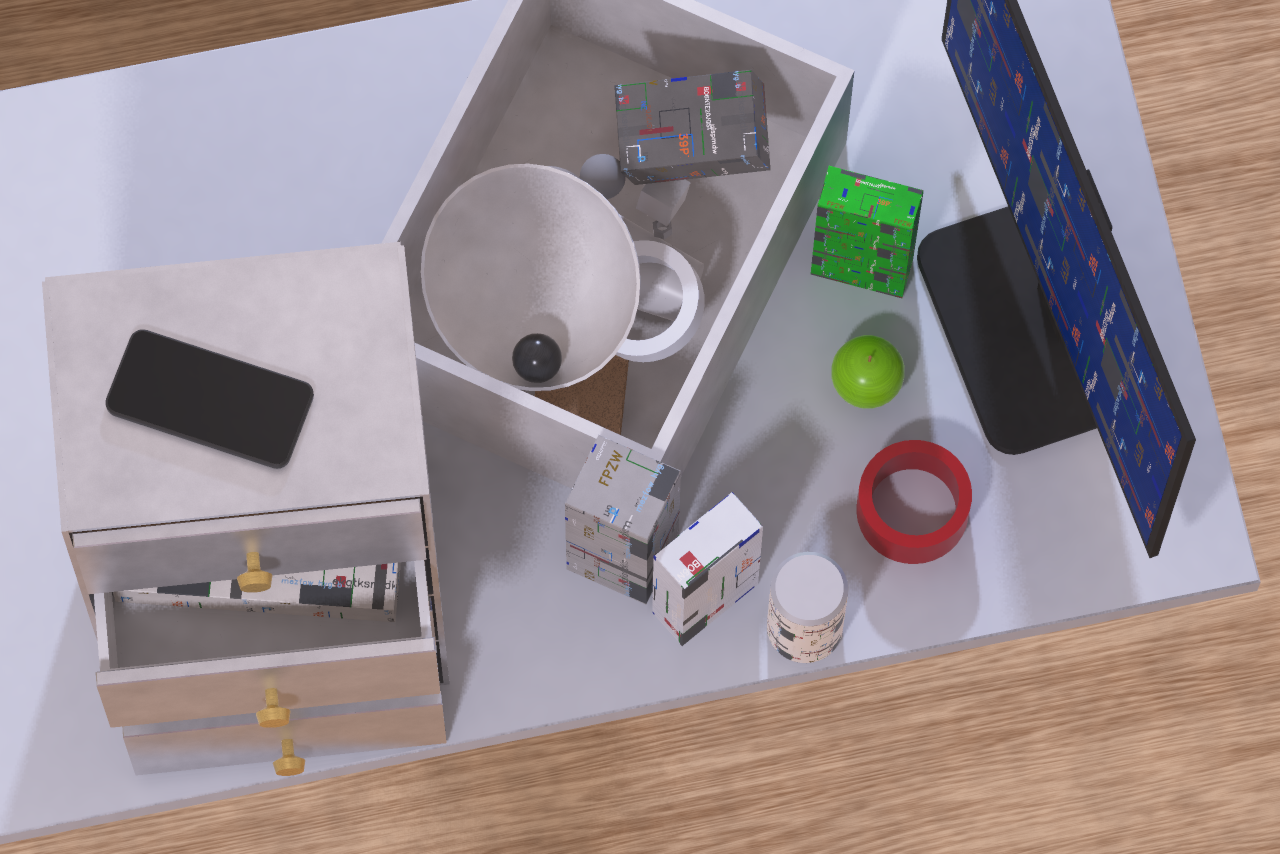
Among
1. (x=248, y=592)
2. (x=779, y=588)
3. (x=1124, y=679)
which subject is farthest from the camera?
(x=1124, y=679)

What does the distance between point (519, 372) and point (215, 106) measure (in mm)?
432

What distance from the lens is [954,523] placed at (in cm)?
461.3

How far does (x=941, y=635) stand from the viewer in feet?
15.193

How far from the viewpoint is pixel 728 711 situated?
5380 mm

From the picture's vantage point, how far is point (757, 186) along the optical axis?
4760 mm

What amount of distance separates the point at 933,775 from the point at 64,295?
4.876 feet

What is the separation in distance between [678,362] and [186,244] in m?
0.452

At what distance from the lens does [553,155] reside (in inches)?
187.75

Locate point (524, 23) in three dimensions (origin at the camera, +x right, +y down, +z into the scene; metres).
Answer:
(-0.102, -0.355, 4.687)

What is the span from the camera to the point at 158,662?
4335 mm

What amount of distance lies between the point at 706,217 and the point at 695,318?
17.0 centimetres

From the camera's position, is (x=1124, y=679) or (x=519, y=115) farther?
(x=1124, y=679)

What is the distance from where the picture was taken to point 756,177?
476.3cm

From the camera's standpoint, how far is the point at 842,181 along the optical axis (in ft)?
15.025

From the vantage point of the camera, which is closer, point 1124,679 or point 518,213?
point 518,213

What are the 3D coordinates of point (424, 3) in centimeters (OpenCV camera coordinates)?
(-22.8, -44.8, 562.5)
